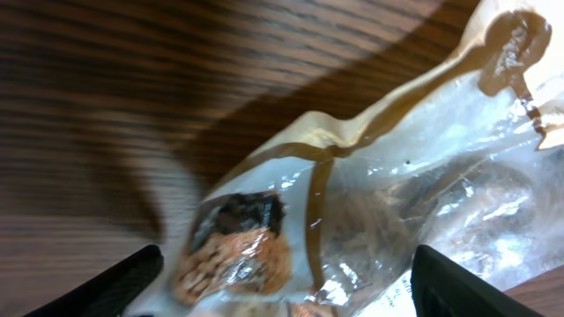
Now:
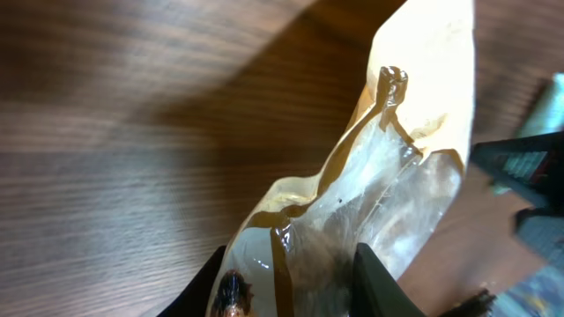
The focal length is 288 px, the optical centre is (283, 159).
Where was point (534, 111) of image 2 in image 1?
out of view
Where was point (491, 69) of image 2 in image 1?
out of view
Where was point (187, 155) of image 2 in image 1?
[284, 98]
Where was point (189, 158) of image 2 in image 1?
[287, 104]
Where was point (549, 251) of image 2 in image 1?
out of view
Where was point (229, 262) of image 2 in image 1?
on the gripper
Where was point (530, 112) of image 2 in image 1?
out of view
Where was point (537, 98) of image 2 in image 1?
out of view
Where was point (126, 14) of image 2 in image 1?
out of view
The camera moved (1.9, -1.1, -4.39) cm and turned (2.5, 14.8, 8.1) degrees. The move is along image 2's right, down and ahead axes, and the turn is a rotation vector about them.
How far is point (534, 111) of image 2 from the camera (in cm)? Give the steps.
Match in image 1: out of view, so can't triangulate
Estimated depth ≈ 28.7 cm
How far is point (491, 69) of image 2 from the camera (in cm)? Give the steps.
Match in image 1: out of view, so can't triangulate
Estimated depth ≈ 21.6 cm
